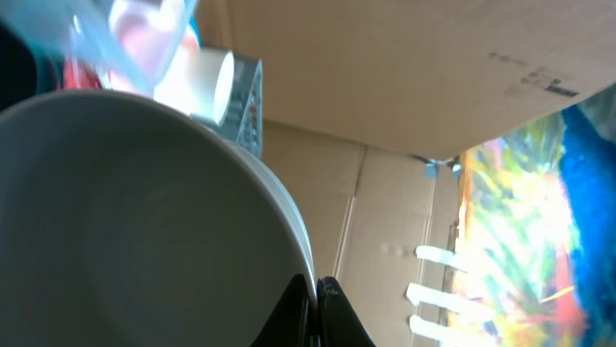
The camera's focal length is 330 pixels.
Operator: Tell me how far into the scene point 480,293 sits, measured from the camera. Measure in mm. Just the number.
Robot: 1198
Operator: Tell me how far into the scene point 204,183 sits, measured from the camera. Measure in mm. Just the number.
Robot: 123
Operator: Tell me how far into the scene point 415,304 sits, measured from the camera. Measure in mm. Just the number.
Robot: 1128
